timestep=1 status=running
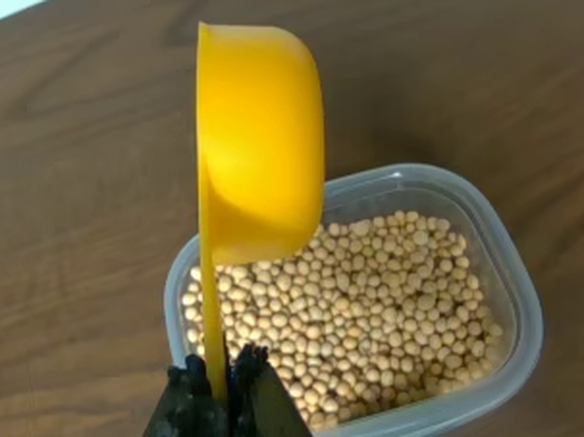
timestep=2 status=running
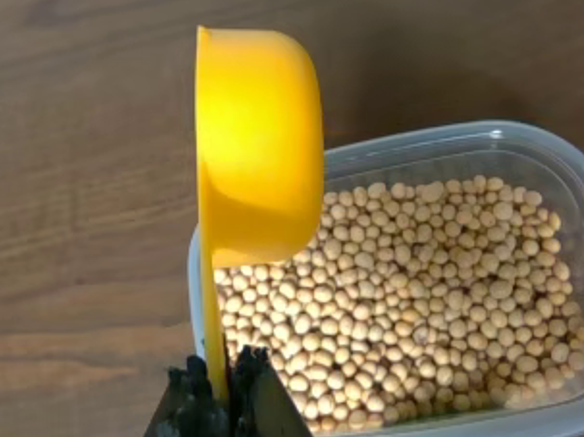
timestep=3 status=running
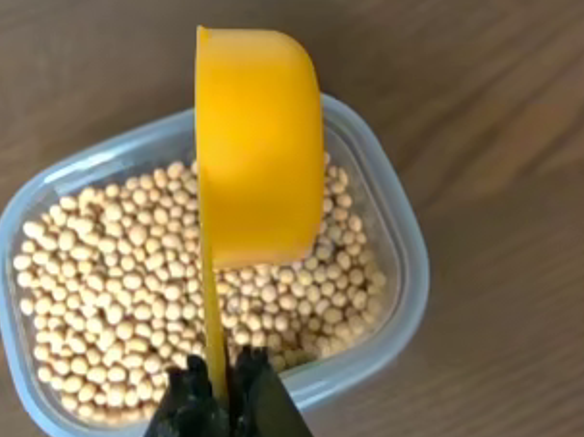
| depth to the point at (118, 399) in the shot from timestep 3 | 227 millimeters |
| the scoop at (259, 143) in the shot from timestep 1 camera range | 139 millimeters |
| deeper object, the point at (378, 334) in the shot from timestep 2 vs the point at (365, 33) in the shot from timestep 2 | the point at (365, 33) in the shot from timestep 2 |
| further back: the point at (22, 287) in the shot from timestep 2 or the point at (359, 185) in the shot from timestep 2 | the point at (22, 287) in the shot from timestep 2 |
